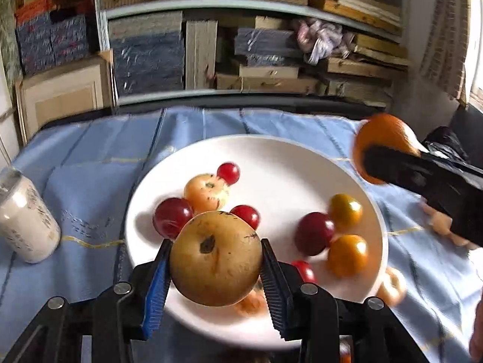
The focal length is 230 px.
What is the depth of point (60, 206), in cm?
24.6
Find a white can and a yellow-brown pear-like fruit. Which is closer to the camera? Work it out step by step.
White can: pixel (24, 221), depth ≈ 16.2 cm
Yellow-brown pear-like fruit: pixel (215, 259), depth ≈ 9.1 cm
Depths: 9.1 < 16.2
Answer: yellow-brown pear-like fruit
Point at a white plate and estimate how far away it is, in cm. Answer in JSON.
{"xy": [276, 163], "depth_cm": 29.7}
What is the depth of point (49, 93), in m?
0.953
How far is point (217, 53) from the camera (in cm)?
116.7
